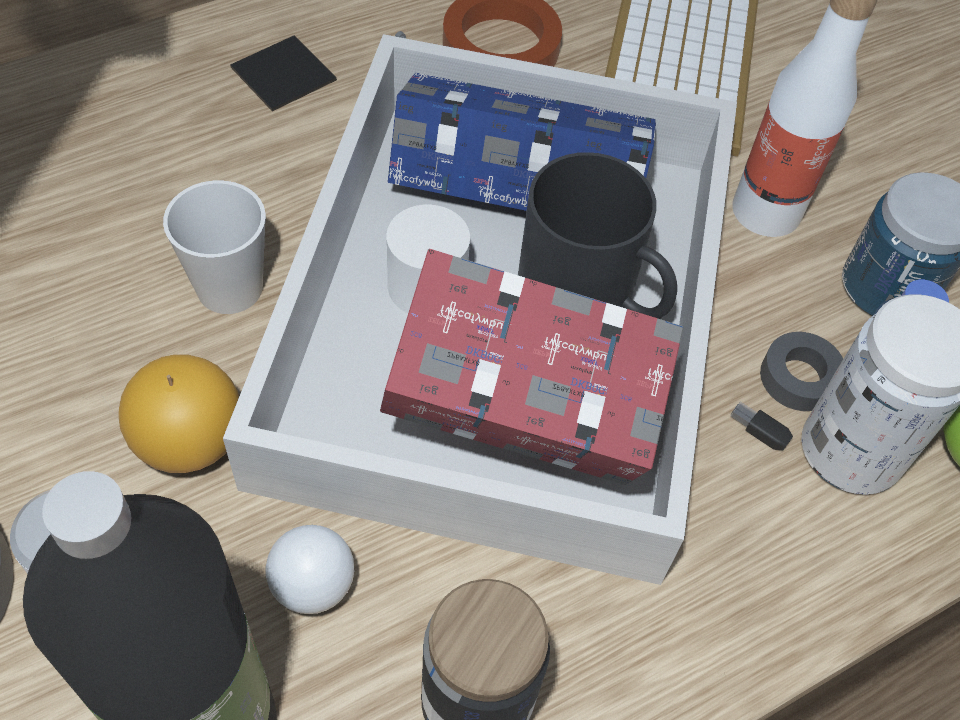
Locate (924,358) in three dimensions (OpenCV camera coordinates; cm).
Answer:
(27.6, -0.1, 68.7)

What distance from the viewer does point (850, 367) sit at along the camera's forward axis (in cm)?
72.5

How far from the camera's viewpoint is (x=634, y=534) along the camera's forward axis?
27.53 inches

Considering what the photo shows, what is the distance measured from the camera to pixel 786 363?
86.0 centimetres

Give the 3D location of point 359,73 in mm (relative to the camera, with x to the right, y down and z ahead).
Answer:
(-110, -262, 1010)

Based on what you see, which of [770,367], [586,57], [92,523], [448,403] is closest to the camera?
[92,523]

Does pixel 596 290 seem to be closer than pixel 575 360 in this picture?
No

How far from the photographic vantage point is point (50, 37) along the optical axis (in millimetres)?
1969

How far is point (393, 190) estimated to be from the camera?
0.930 meters

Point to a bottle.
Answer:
(141,608)

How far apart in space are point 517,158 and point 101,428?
37.4 centimetres

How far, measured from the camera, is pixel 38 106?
3.164ft

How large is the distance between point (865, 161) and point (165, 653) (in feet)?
2.506

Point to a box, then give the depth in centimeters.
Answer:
(533, 369), 68.6 centimeters

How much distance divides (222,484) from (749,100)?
59.2 cm

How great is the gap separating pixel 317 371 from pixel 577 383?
230mm

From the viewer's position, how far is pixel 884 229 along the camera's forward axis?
0.830 meters

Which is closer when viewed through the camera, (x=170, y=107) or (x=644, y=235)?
(x=644, y=235)

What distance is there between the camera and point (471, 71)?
0.926 meters
